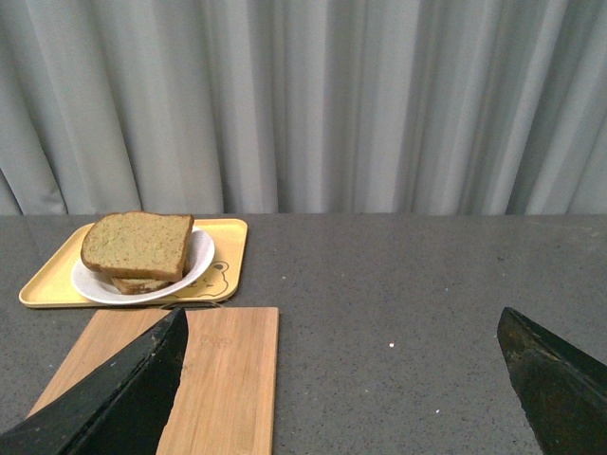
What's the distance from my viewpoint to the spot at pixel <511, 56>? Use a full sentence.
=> From the lens, the spot at pixel <511, 56> is about 645 mm away.
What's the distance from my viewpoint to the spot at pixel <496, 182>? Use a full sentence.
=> From the lens, the spot at pixel <496, 182> is about 742 mm away.
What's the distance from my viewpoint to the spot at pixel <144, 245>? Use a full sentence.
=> From the lens, the spot at pixel <144, 245> is about 521 mm away.
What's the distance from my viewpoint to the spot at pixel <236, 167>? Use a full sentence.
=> From the lens, the spot at pixel <236, 167> is about 721 mm away.
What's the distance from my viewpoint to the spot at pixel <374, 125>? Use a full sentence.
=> From the lens, the spot at pixel <374, 125> is about 690 mm away.
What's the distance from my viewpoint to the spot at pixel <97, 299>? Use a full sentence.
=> From the lens, the spot at pixel <97, 299> is about 490 mm away.
